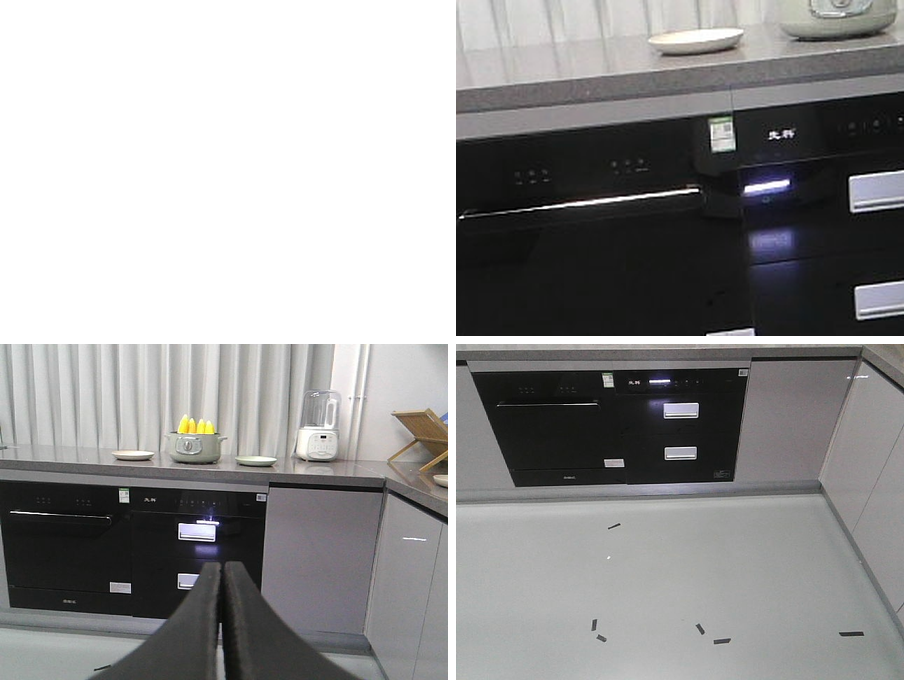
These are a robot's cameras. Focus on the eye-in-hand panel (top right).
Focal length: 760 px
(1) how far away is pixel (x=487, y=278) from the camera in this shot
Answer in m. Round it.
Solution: It's 1.49 m away.
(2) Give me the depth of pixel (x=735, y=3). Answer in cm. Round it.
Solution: Pixel (x=735, y=3) sits about 198 cm away.
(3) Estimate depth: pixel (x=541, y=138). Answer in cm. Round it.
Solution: Around 143 cm.
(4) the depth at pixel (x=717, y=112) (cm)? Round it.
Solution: Depth: 141 cm.
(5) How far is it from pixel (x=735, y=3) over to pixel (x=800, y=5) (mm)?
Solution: Looks like 499 mm.
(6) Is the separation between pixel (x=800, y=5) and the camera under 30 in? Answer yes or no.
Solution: no
